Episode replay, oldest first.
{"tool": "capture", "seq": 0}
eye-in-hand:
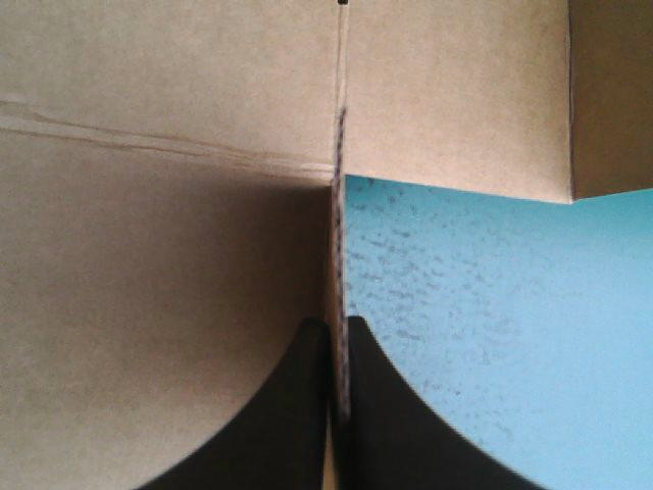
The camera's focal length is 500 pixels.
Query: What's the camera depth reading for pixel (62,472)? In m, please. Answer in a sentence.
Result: Relative to the camera, pixel (62,472) sits at a depth of 0.171 m.
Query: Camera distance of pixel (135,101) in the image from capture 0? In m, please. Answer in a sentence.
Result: The estimated depth of pixel (135,101) in the image from capture 0 from the camera is 0.179 m.
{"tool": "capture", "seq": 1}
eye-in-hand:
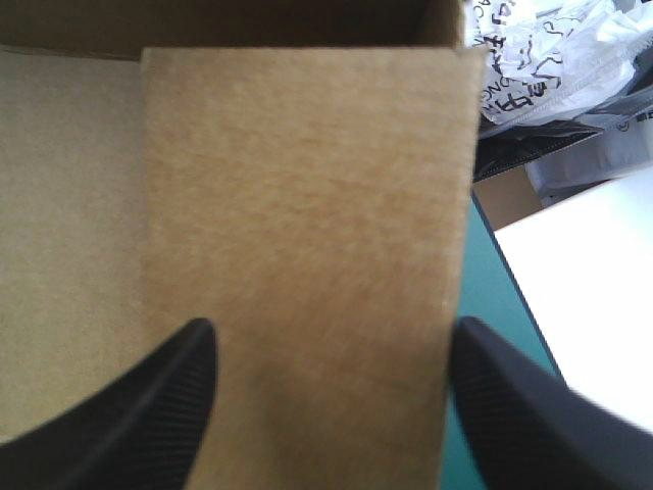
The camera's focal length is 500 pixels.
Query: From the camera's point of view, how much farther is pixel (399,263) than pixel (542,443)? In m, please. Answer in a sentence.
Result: Taking pixel (542,443) as the reference, pixel (399,263) is farther away by 0.046 m.
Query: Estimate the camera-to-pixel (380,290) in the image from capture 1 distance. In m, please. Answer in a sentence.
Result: Pixel (380,290) in the image from capture 1 has a depth from the camera of 0.124 m.
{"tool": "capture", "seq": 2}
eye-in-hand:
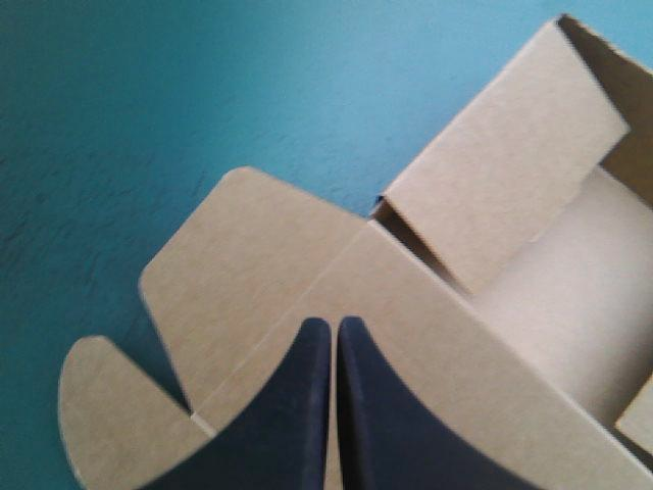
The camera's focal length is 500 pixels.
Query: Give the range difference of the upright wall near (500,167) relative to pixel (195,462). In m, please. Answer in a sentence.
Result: The upright wall near (500,167) is more remote from the camera than pixel (195,462) by 0.246 m.
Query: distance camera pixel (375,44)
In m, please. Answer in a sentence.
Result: The estimated depth of pixel (375,44) from the camera is 0.472 m.
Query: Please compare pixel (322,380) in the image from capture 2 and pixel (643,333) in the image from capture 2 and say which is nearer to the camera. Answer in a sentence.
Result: Comparing pixel (322,380) in the image from capture 2 and pixel (643,333) in the image from capture 2, the smaller distance from the camera belongs to pixel (322,380) in the image from capture 2.
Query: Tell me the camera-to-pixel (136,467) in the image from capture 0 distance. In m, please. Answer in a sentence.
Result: Pixel (136,467) in the image from capture 0 sits 0.182 m from the camera.
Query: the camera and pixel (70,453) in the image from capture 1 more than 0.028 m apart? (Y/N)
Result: Y
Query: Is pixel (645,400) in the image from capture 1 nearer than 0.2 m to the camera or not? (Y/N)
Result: N
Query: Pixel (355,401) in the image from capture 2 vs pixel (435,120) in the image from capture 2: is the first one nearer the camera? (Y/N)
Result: Y
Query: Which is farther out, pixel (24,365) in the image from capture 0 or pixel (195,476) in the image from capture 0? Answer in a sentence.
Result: Measured from the camera, the farther of pixel (24,365) in the image from capture 0 and pixel (195,476) in the image from capture 0 is pixel (24,365) in the image from capture 0.
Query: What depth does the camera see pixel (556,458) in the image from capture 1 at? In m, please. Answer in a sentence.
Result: Pixel (556,458) in the image from capture 1 has a depth from the camera of 0.070 m.
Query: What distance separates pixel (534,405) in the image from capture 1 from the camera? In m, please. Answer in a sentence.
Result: The estimated depth of pixel (534,405) in the image from capture 1 from the camera is 0.081 m.
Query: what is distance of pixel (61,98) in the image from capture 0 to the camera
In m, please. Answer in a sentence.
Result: Pixel (61,98) in the image from capture 0 appears at a camera distance of 0.170 m.
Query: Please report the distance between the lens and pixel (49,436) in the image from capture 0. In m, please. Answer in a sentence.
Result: Measured from the camera, pixel (49,436) in the image from capture 0 is 0.169 m away.
